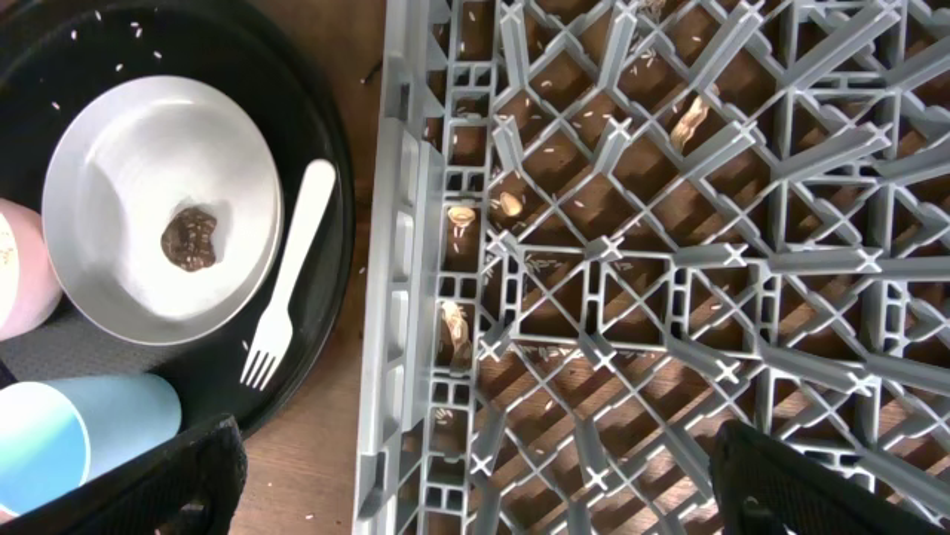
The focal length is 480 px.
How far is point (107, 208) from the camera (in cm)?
35.6
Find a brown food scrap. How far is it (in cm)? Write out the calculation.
Position in the image: (186, 237)
Edges: (188, 208), (188, 271)
Size in pixels = 271 - 208 = 63 px
Physical size ≈ 4.5 cm
Distance = focal length × physical size / size in pixels = 480 × 4.5 / 63 = 34.3 cm
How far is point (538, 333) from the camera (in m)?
0.30
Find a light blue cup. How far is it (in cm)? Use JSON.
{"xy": [104, 406], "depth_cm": 28.2}
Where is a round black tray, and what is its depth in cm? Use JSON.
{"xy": [218, 45], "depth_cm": 34.8}
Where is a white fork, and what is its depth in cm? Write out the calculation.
Position in the image: (275, 329)
Edges: (257, 386), (327, 163)
Size in pixels = √((327 - 257)² + (386 - 163)²) = 234 px
Physical size ≈ 16.3 cm
Distance = focal length × physical size / size in pixels = 480 × 16.3 / 234 = 33.4 cm
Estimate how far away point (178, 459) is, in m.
0.07
